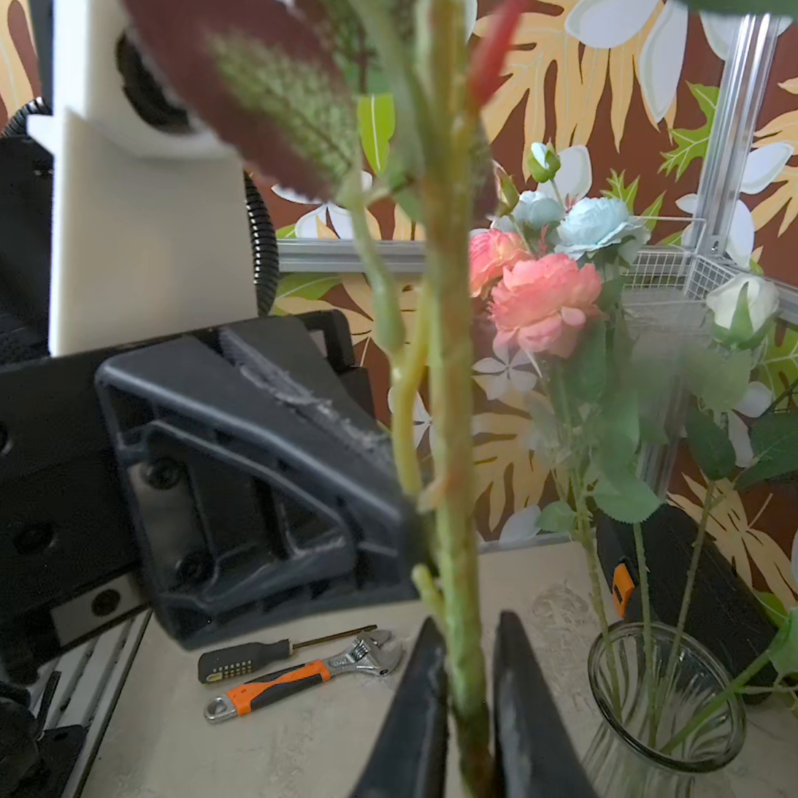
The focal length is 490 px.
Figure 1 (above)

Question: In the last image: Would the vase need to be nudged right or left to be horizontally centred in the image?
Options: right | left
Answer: left

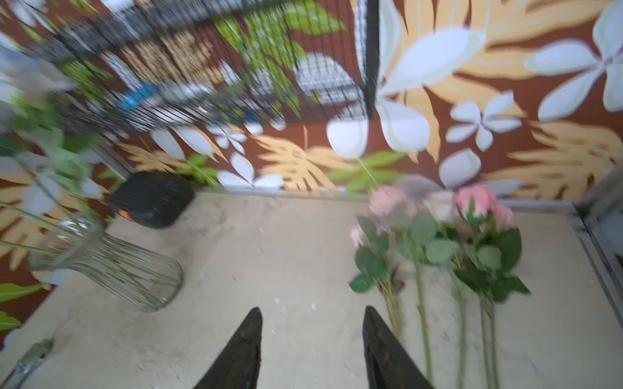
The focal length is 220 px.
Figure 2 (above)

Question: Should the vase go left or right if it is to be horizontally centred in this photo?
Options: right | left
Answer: right

